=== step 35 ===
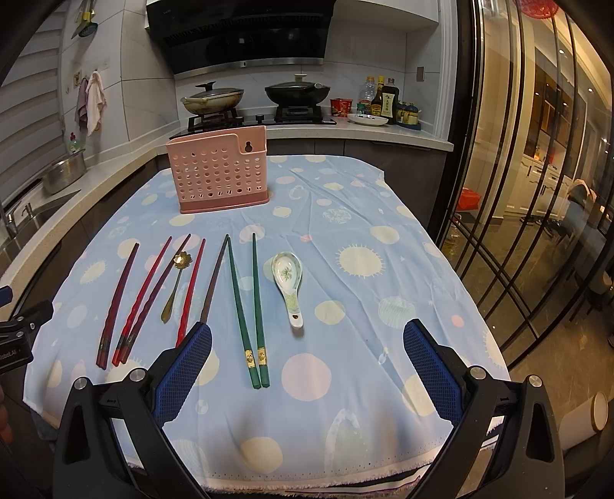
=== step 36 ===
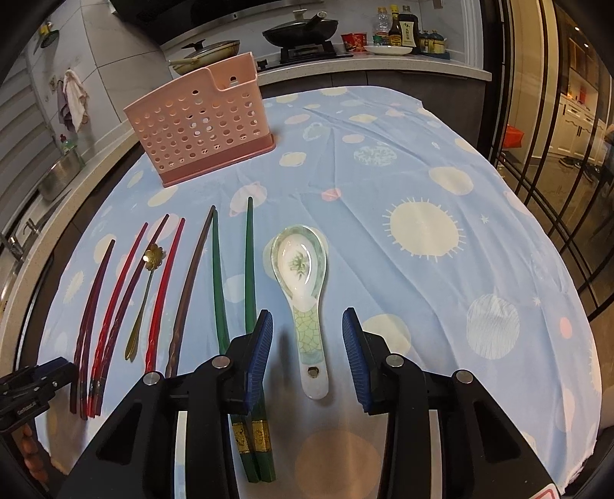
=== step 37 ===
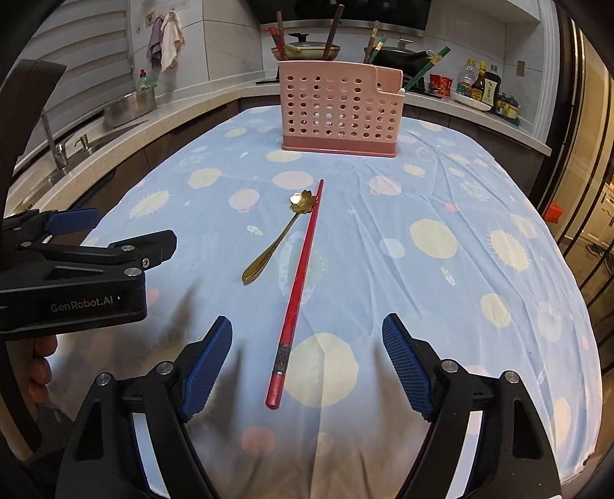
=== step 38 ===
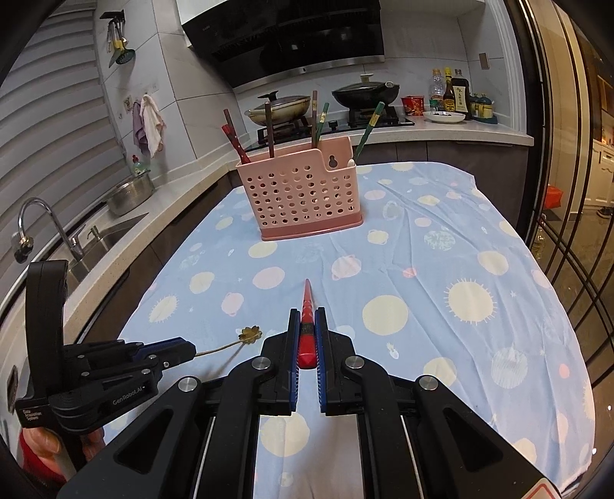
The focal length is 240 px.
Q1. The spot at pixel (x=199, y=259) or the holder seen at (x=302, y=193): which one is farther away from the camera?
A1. the spot at pixel (x=199, y=259)

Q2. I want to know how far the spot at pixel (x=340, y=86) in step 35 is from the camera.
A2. ~117.5 cm

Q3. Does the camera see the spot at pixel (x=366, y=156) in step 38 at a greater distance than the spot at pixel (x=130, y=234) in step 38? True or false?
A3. true

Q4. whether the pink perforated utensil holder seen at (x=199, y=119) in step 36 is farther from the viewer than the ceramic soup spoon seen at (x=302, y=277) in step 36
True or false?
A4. true

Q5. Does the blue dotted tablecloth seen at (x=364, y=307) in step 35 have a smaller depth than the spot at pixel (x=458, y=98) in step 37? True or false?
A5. true

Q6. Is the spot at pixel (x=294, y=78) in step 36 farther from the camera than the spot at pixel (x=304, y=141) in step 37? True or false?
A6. true

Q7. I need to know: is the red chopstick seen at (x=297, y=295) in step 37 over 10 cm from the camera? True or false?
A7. true

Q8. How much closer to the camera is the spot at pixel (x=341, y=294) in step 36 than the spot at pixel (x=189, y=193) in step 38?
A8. 54.5 cm

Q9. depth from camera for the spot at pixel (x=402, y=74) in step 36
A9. ~58.5 cm

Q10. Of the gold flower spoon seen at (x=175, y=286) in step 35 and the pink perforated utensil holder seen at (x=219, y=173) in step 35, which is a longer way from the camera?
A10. the pink perforated utensil holder

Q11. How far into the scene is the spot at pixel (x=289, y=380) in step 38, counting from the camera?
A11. ~7.2 cm

